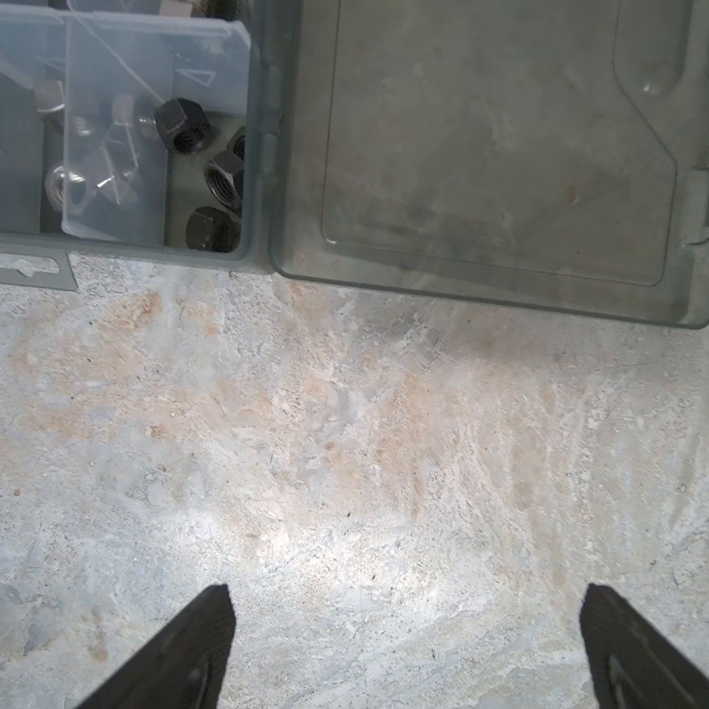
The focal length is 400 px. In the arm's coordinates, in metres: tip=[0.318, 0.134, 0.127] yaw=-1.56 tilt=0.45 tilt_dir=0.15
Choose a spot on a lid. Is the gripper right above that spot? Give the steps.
Lid: pixel (501, 154)
Spot straight below the gripper: (415, 478)
Offset right in the picture ≈ 0.043 m
Offset up in the picture ≈ 0.152 m
Picture right, in the arm's axes = (cos(yaw), sin(yaw)) = (cos(-1.56), sin(-1.56)) = (0.011, -1.000)
Picture up, in the arm's axes = (-sin(yaw), cos(yaw)) = (1.000, 0.011)
Move = offset right * picture right + offset up * picture up = 0.043 * (0.011, -1.000) + 0.152 * (1.000, 0.011) = (0.152, -0.041) m
Goal = tip + move = (0.318, 0.134) + (0.152, -0.041) = (0.470, 0.093) m
Distance to move = sqrt(0.152^2 + (-0.041)^2) = 0.157 m
Lined up (within 0.02 m)? 0.157 >= 0.02, so no
